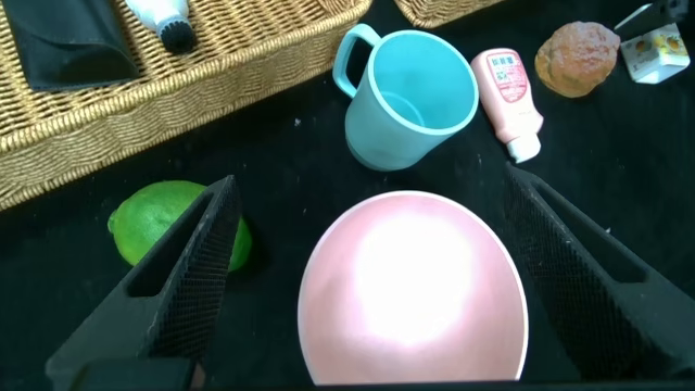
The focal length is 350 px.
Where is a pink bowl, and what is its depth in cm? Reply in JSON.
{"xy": [414, 316], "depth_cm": 27.4}
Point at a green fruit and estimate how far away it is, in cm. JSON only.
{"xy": [148, 212], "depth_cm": 20.2}
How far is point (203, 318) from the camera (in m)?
0.085
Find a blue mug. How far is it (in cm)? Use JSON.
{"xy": [414, 104], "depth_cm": 30.6}
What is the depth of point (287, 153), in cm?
29.7
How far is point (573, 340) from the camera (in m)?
0.086
